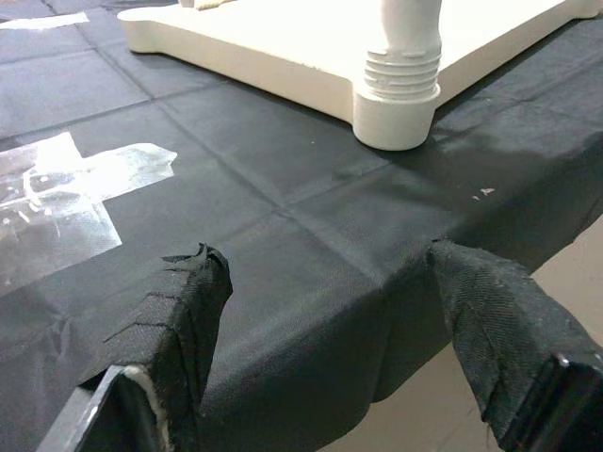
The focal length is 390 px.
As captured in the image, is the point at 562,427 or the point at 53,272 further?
the point at 53,272

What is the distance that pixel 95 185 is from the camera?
0.757 ft

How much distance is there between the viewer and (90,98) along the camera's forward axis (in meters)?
0.34

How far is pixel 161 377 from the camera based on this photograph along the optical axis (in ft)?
0.21

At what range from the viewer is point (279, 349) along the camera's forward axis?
147mm

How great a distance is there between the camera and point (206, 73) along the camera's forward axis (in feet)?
1.24

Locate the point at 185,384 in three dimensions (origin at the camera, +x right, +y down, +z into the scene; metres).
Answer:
(-0.023, 0.030, 0.073)

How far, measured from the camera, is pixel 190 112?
30.7cm

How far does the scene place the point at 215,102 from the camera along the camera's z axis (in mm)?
323

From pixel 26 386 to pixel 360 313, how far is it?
12.7 cm

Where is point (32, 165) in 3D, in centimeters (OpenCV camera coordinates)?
(-18.0, -4.1, 25.0)

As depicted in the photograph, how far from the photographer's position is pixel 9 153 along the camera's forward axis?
264mm

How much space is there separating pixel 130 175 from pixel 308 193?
0.11 m

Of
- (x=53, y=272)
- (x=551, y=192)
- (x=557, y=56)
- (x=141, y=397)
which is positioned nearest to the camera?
(x=141, y=397)

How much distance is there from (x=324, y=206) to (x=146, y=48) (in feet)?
1.09

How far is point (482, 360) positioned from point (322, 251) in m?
0.11

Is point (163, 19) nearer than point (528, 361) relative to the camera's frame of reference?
No

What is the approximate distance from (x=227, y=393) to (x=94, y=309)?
7.0 cm

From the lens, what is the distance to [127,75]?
1.248 ft

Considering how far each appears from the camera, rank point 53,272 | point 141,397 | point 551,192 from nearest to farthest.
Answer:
point 141,397
point 53,272
point 551,192

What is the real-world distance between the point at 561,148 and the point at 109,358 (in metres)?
0.28

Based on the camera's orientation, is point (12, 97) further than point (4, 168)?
Yes

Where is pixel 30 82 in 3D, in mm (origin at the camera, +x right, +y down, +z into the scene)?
(-271, -143, 374)
